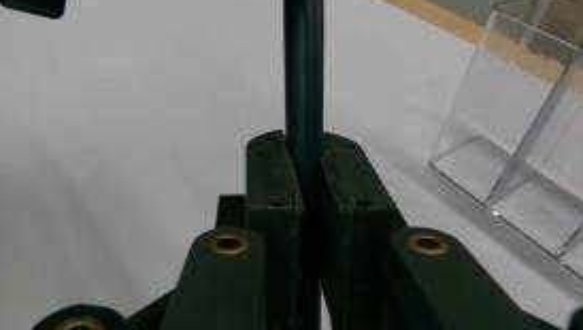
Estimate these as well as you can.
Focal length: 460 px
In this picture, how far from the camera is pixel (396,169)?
28.2 centimeters

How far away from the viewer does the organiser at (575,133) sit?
21.3 centimeters

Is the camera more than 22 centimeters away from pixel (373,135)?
Yep

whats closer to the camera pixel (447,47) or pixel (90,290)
Pixel (90,290)

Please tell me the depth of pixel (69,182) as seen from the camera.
23.6 centimeters

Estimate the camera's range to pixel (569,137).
21.6 centimeters

